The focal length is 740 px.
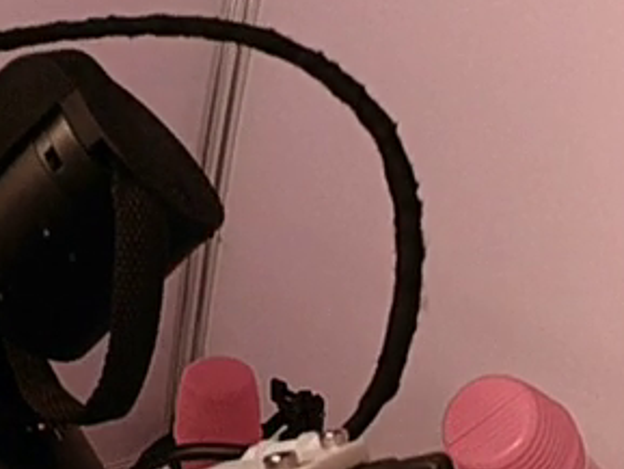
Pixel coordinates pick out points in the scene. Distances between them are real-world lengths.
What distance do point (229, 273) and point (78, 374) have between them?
8.68 inches

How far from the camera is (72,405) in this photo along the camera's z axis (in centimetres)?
19.1

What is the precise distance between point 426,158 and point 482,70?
0.100m

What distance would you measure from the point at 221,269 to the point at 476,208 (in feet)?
1.214

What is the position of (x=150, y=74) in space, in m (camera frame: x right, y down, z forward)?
(-0.182, -0.177, 0.797)

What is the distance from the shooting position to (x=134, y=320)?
0.580 feet

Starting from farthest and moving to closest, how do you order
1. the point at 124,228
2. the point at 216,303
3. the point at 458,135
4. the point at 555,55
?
the point at 216,303, the point at 458,135, the point at 555,55, the point at 124,228

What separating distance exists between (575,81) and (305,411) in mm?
350

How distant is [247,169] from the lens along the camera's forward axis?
0.860m

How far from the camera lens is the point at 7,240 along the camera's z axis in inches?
6.80

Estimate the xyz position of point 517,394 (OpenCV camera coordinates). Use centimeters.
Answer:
(7.0, 5.5, 24.3)

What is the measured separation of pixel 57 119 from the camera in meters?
0.172

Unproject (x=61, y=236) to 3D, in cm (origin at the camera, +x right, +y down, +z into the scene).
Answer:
(-6.1, 0.1, 17.2)

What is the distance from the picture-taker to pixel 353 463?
13.8 cm

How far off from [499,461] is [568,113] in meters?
0.415

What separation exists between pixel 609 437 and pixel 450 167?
11.05 inches

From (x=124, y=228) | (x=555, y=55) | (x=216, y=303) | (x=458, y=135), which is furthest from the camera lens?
(x=216, y=303)

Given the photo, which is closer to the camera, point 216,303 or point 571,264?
point 571,264

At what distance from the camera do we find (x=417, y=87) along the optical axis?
0.683 m

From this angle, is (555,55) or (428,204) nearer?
(555,55)

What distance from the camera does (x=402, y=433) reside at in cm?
72.4

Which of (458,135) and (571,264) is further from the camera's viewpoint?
(458,135)

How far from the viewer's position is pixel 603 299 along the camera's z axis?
1.867 ft
